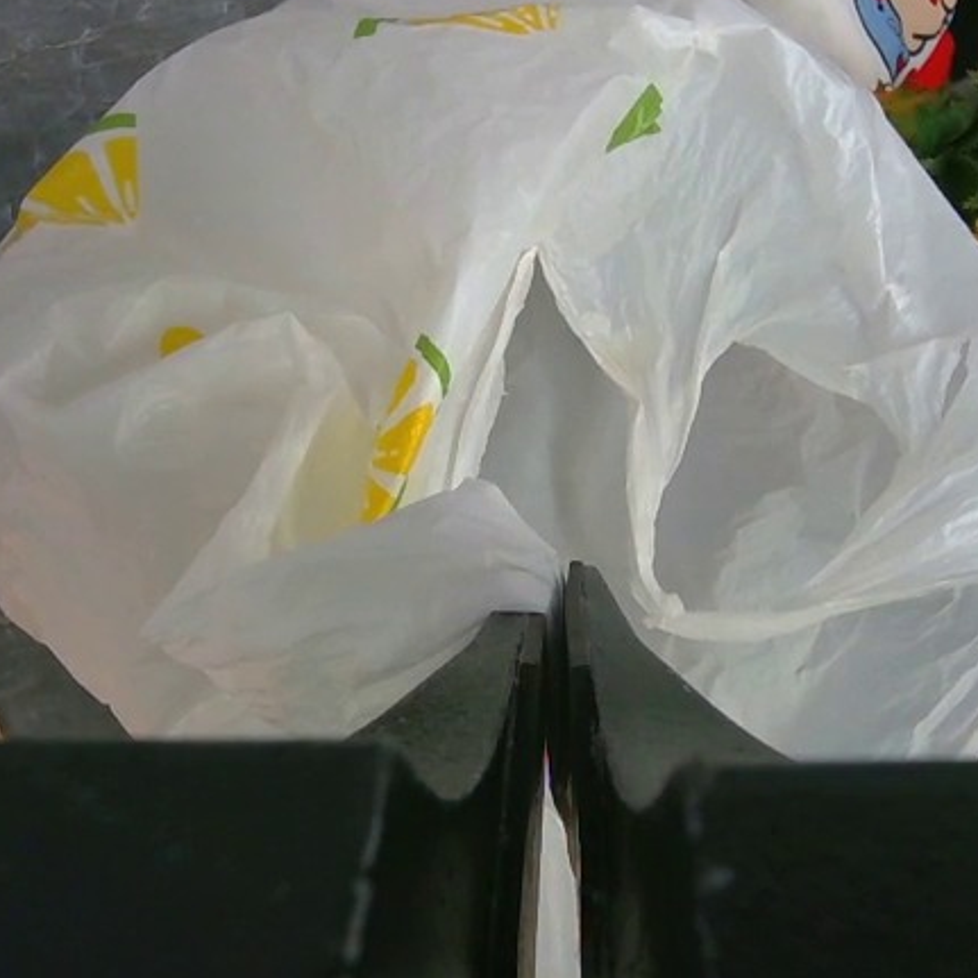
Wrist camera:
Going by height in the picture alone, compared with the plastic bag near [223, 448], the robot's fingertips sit lower.
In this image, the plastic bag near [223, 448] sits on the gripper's left.
